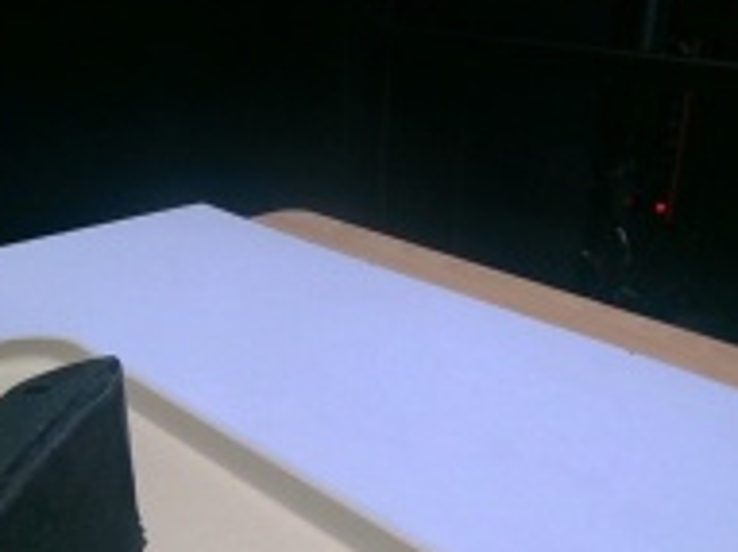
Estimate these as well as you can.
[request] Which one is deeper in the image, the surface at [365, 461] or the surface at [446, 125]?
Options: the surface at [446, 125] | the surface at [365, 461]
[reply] the surface at [446, 125]
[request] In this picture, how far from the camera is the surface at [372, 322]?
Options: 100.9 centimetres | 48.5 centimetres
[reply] 48.5 centimetres
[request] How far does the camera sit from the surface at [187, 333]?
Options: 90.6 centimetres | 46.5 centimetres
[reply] 46.5 centimetres
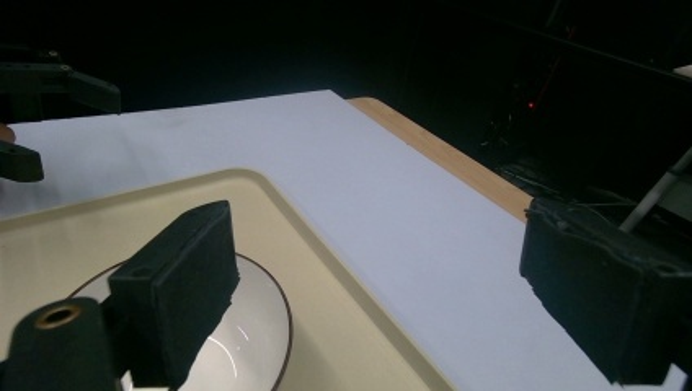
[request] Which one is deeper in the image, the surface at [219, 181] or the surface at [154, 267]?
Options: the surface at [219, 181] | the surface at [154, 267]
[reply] the surface at [219, 181]
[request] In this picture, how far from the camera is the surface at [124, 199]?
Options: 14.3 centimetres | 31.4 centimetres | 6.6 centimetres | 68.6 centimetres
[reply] 31.4 centimetres
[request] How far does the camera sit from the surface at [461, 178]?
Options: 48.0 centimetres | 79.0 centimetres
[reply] 48.0 centimetres
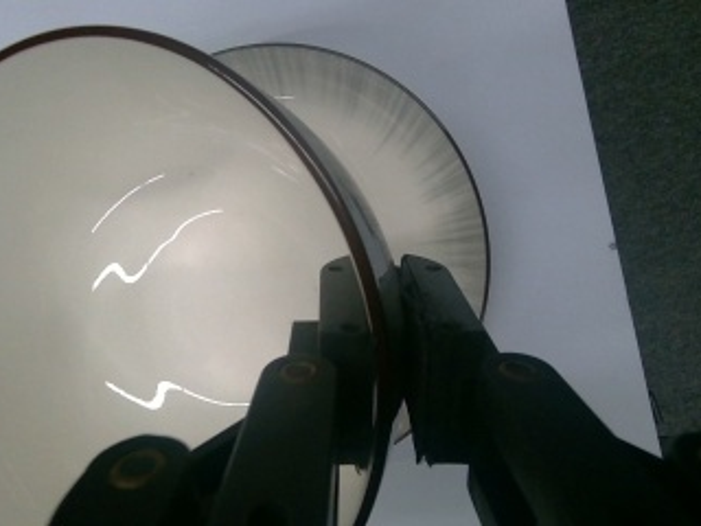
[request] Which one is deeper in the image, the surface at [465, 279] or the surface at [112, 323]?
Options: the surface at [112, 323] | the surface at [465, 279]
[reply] the surface at [465, 279]
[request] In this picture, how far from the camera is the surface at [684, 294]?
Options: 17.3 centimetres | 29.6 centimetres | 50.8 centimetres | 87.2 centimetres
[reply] 87.2 centimetres
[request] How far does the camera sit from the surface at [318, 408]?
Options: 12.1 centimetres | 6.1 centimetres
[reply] 6.1 centimetres
